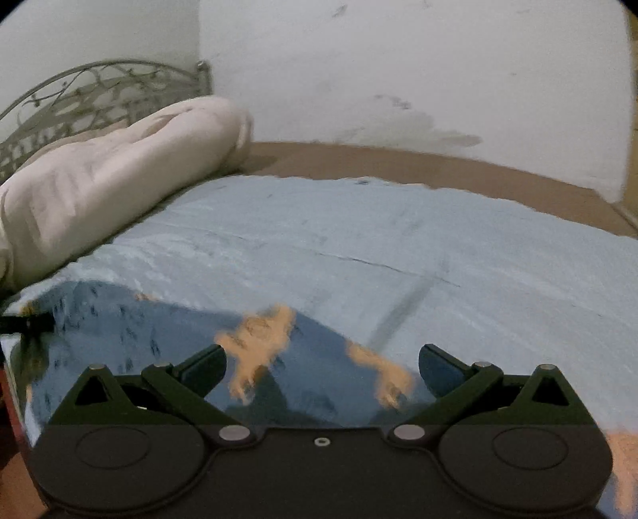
the point at (442, 140) range from camera - 44.0 in.
the point at (146, 163) camera distance - 19.5 in.
the point at (326, 192) camera depth - 20.6 in.
viewer distance to the point at (335, 245) - 14.2 in.
